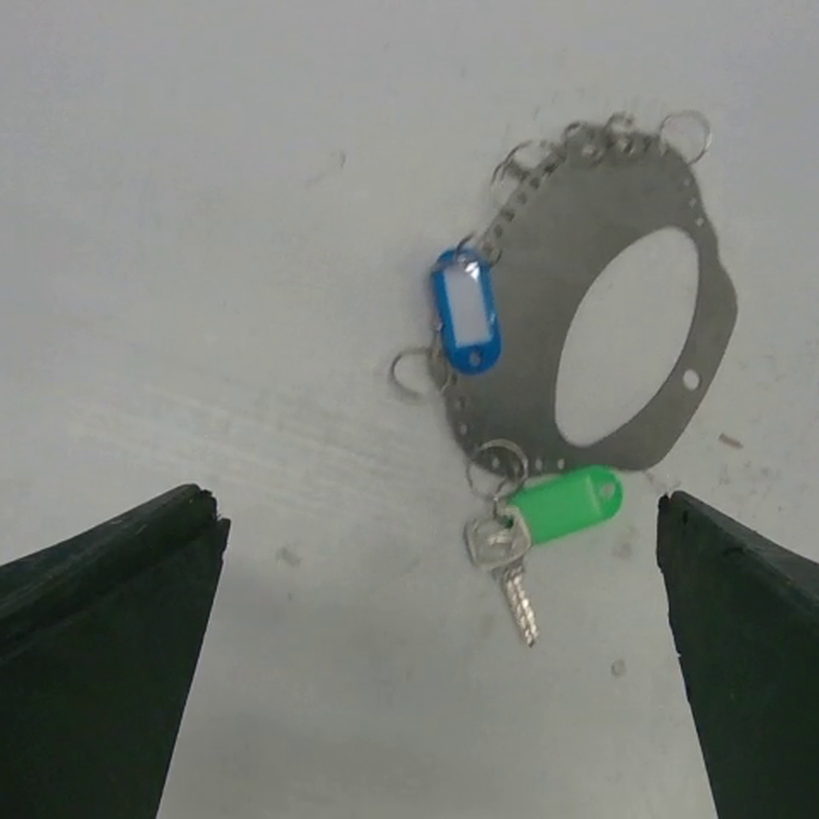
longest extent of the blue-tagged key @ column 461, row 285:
49 mm.
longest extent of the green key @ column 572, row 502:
41 mm.
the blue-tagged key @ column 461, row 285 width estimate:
22 mm.
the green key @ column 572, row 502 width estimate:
22 mm.
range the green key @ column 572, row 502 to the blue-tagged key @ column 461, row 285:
95 mm.
